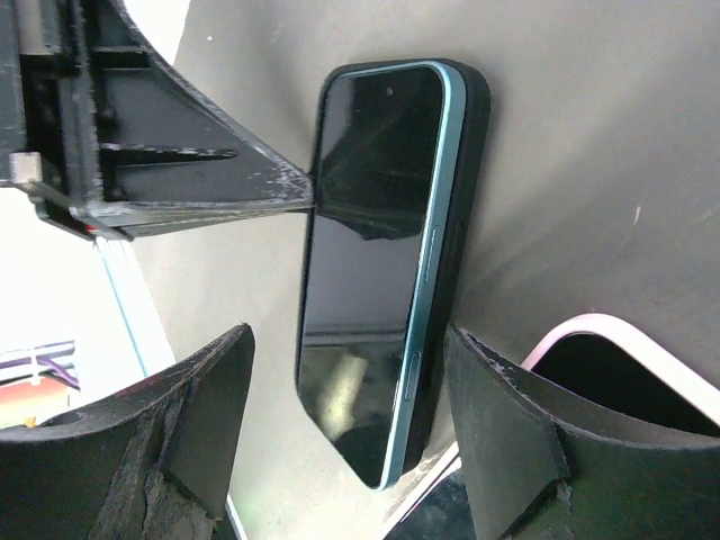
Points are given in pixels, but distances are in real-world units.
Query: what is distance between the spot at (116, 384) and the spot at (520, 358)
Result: 45.8 centimeters
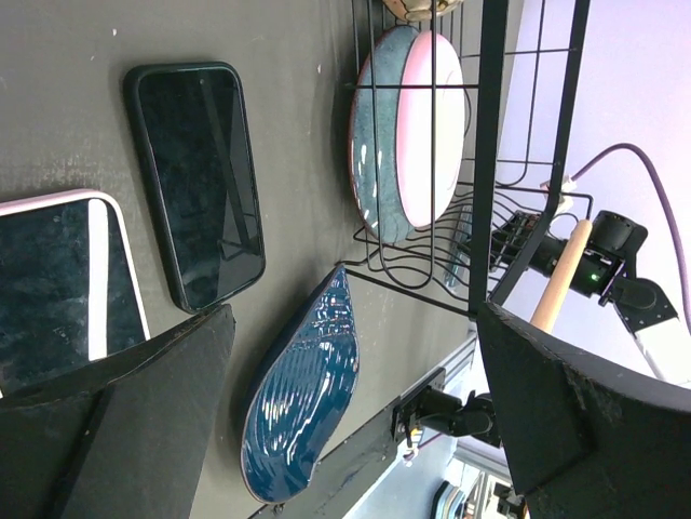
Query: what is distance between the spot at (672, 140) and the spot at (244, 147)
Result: 78.2 centimeters
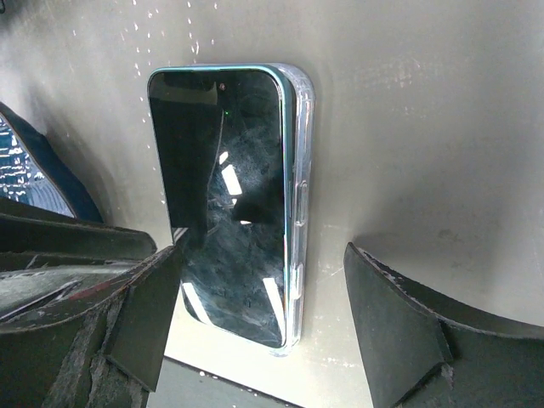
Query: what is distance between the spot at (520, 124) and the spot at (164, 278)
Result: 13.0 centimeters
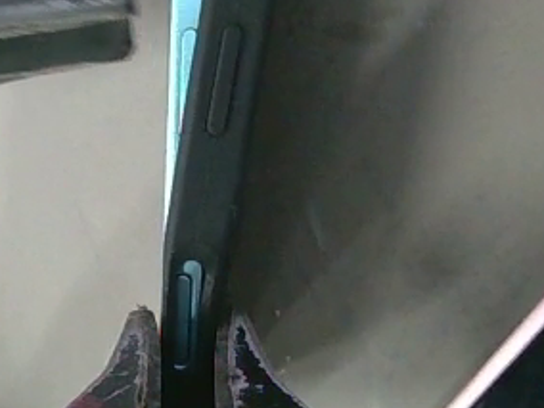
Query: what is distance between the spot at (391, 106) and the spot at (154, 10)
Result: 8.7 centimeters
